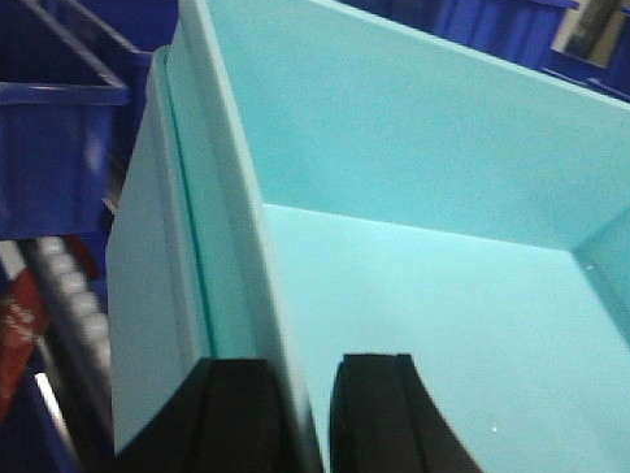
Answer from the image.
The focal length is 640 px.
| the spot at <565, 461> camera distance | 26.8 cm. |
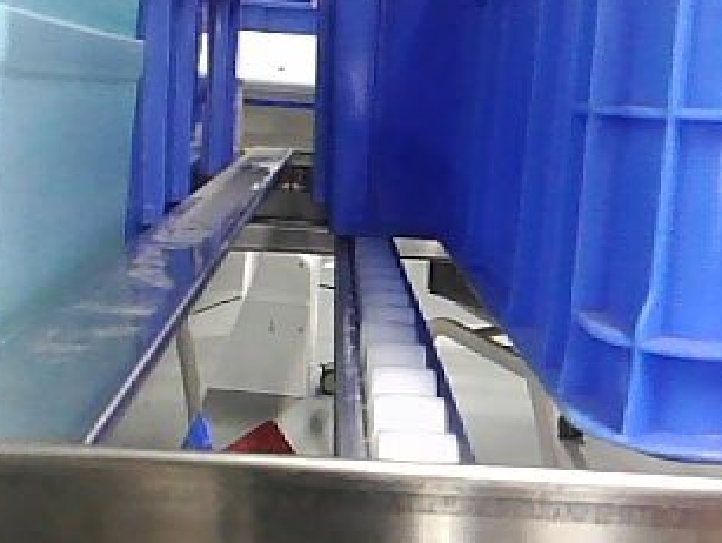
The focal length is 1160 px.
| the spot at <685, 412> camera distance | 26.8 cm. |
